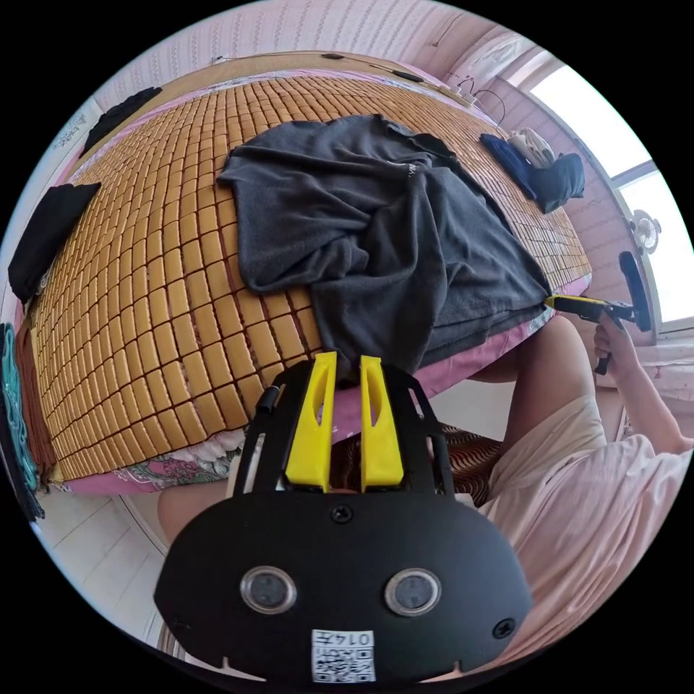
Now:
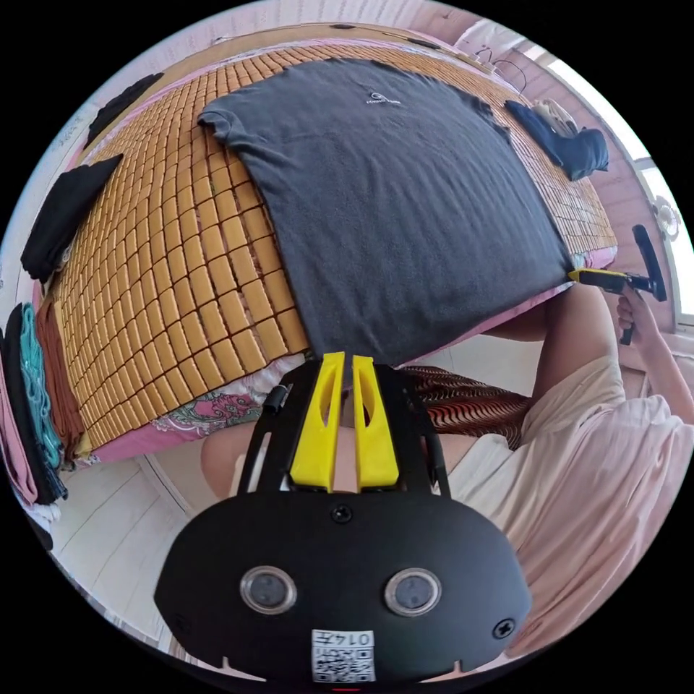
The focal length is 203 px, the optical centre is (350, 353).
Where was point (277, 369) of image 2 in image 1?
[218, 441]
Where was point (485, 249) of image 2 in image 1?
[441, 306]
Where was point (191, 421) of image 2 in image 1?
[147, 476]
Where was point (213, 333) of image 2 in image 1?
[158, 401]
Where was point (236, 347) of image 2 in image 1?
[178, 416]
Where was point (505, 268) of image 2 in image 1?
[465, 323]
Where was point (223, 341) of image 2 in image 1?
[167, 410]
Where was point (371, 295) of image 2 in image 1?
hidden
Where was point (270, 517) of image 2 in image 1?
on the gripper
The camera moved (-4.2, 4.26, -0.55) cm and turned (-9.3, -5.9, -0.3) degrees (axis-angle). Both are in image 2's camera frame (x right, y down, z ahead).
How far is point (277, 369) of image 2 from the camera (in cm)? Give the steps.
Match in image 1: (218, 441)
Lens distortion: too large to triangulate
Estimated depth: about 20.3 cm
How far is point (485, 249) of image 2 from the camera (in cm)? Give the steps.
Match in image 1: (441, 306)
Lens distortion: too large to triangulate
Estimated depth: about 21.2 cm
